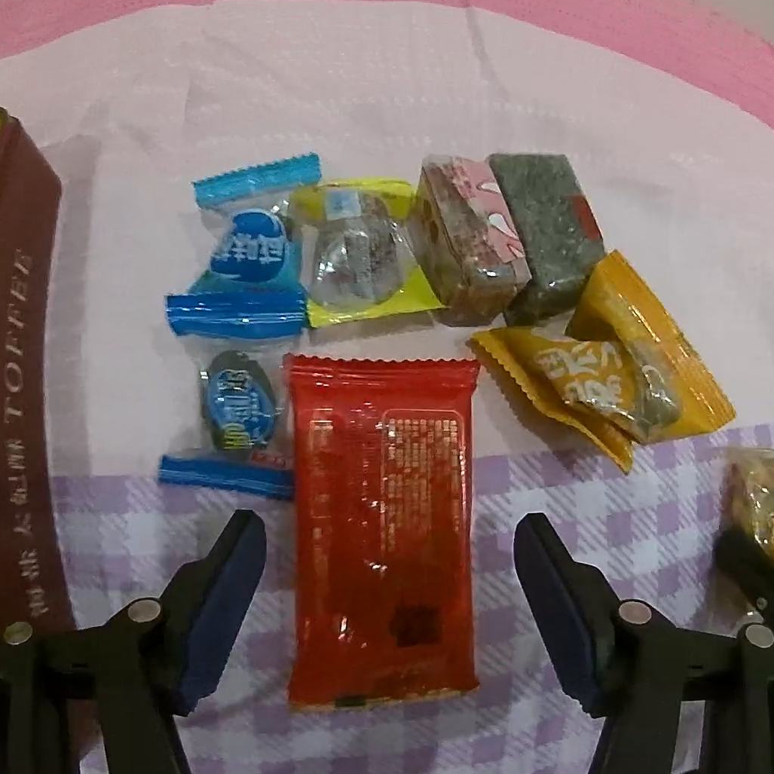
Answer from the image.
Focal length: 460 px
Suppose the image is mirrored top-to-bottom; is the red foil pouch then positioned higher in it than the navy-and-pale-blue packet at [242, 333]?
yes
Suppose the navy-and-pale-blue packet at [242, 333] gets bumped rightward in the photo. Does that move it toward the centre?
yes
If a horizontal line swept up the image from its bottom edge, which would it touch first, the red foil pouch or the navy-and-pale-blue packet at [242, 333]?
the red foil pouch
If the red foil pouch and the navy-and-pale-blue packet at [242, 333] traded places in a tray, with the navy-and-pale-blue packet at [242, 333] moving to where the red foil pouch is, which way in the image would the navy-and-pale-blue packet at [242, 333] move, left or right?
right
